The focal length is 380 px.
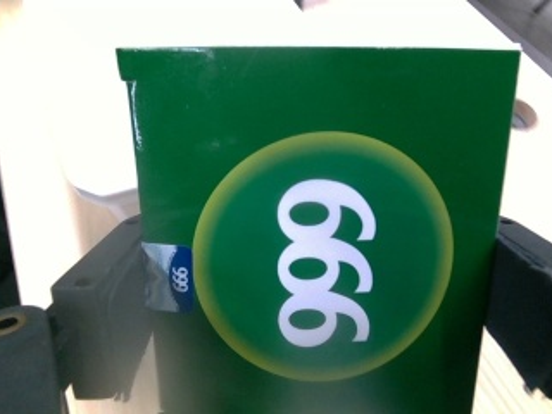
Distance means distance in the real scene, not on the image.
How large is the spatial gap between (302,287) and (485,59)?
0.055 meters

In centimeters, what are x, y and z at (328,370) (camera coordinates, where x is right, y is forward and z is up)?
(1.2, 8.2, -3.6)

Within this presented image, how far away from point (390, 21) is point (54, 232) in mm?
453

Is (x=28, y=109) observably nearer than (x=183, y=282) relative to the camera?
No

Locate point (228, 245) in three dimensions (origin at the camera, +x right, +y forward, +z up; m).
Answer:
(-0.010, 0.076, -0.008)

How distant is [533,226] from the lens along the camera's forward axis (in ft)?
1.140

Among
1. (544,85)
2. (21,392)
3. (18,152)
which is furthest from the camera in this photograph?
(544,85)

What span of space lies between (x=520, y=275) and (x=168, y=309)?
0.072 metres

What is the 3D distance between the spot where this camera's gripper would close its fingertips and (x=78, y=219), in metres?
0.281

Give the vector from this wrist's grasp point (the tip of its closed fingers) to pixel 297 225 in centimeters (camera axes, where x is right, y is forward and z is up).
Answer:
(-0.6, -3.8, 0.3)

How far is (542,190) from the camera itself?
0.367 metres

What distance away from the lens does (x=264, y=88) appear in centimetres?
6.9

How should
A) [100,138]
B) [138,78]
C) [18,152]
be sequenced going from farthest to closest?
[18,152], [100,138], [138,78]

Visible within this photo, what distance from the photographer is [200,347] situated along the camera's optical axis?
82 millimetres

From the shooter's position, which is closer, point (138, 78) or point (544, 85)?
point (138, 78)

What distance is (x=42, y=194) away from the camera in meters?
0.336

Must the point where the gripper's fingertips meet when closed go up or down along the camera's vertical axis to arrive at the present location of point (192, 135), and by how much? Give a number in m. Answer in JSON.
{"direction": "up", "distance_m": 0.020}

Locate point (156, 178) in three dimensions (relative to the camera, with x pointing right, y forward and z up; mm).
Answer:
(-23, 74, 6)

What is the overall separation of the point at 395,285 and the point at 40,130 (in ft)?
1.310

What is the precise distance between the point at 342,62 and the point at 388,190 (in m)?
0.025

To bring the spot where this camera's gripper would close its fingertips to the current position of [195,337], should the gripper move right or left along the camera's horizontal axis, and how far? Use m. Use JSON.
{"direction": "left", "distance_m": 0.028}

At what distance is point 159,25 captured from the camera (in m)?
0.457

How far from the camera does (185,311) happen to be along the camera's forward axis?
8.0cm

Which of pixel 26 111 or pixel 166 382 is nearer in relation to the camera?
pixel 166 382

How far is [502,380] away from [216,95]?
0.323 metres

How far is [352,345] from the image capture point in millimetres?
80

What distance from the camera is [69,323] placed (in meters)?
0.065
